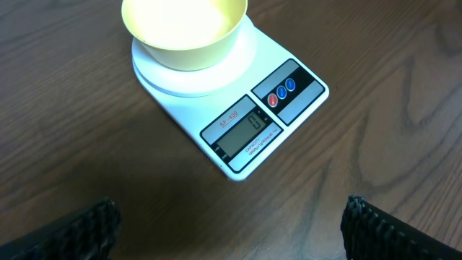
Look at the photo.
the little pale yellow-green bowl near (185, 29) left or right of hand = left
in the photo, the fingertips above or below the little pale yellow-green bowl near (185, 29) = below
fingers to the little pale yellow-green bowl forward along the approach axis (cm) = 20.3
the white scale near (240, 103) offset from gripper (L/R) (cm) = right by 0.8
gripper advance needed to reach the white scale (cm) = 16.2
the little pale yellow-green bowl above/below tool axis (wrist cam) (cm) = up by 5.8
